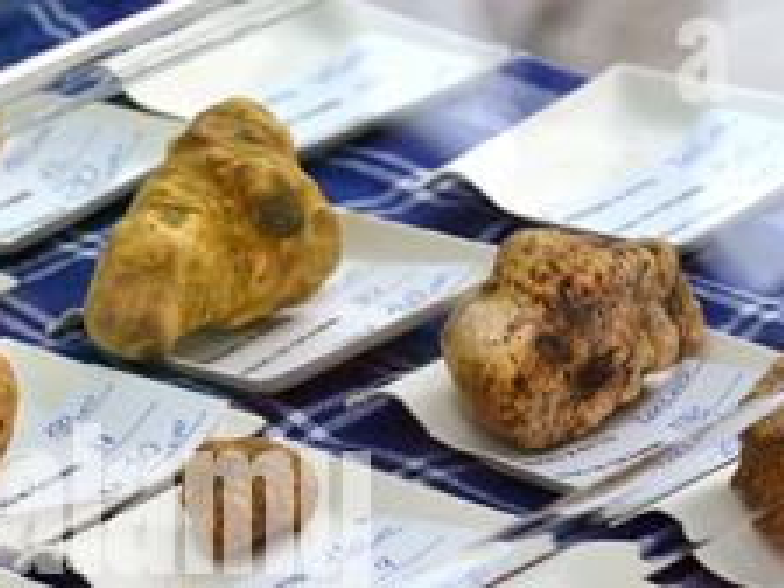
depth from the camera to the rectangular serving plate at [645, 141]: I'd estimate 1.36 m.
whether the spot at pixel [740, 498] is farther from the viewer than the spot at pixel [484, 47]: nope
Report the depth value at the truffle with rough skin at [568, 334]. About 1.25 m from the camera.
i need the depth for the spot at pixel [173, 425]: About 1.27 m from the camera.
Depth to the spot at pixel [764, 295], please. Approximately 1.29 m.
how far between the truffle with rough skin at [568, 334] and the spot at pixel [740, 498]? Around 0.08 m.
